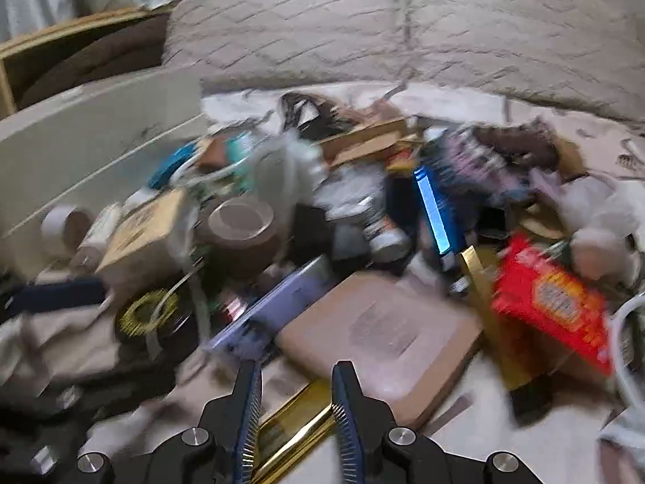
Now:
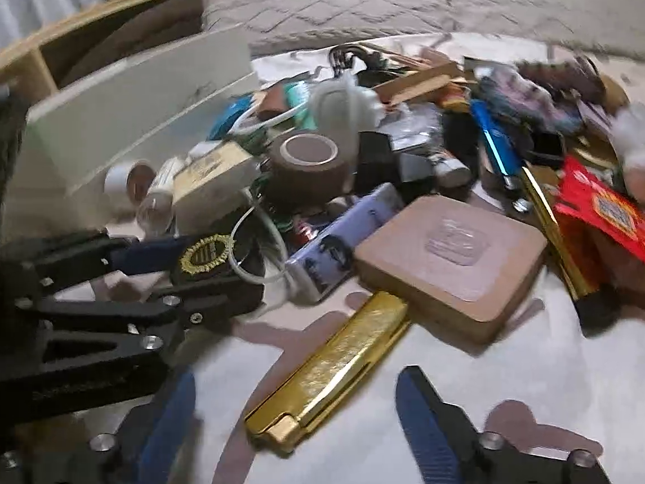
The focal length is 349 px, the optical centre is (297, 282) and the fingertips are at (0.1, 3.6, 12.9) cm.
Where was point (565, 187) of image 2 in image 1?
[505, 272]
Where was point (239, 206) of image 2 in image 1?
[172, 271]
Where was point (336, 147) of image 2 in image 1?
[271, 214]
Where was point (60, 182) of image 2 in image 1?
out of view
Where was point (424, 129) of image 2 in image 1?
[365, 196]
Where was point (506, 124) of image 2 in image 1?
[450, 195]
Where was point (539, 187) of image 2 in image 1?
[478, 271]
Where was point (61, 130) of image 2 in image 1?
[0, 166]
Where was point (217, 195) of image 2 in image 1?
[145, 261]
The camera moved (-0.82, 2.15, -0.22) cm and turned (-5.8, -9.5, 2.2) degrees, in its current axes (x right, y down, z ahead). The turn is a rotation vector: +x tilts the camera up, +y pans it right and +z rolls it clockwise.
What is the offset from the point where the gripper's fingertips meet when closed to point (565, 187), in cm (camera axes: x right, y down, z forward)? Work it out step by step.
Match in image 1: (505, 272)
Lens distortion: too large to triangulate
Depth by eye ≈ 11.2 cm
Right of the camera ≈ 11.4 cm
Down from the camera ≈ -4.0 cm
Offset = (right, down, depth) − fingertips = (11.4, -4.0, 11.2) − (0.1, 3.6, 12.9) = (11.3, -7.6, -1.7) cm
Between the fingers? no
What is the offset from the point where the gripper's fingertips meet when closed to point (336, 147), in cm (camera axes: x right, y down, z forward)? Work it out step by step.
Match in image 1: (271, 214)
Lens distortion: too large to triangulate
Depth by eye ≈ 17.9 cm
Right of the camera ≈ 2.1 cm
Down from the camera ≈ -7.3 cm
Offset = (right, down, depth) − fingertips = (2.1, -7.3, 17.9) − (0.1, 3.6, 12.9) = (2.0, -10.9, 5.0) cm
Between the fingers? no
